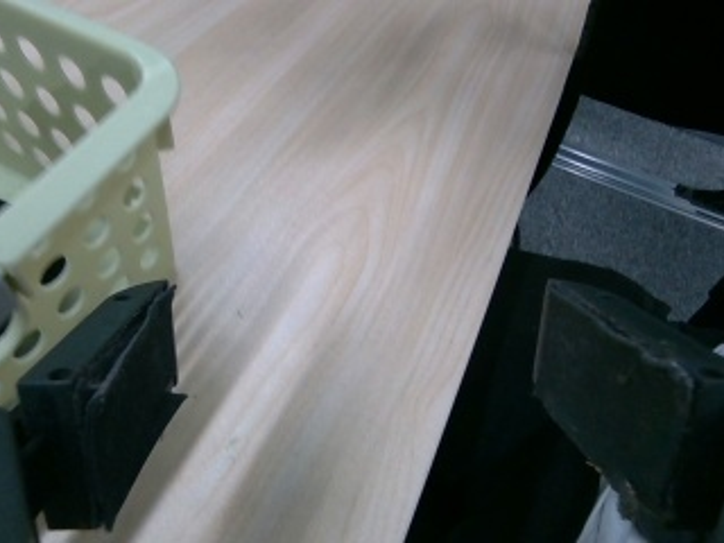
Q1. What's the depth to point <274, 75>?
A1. Around 25.3cm.

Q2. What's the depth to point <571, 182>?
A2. Around 136.3cm.

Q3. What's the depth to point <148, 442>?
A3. Around 7.9cm.

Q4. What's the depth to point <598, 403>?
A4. Around 7.9cm.

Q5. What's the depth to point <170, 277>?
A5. Around 17.6cm.

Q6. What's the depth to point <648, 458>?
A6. Around 7.0cm.

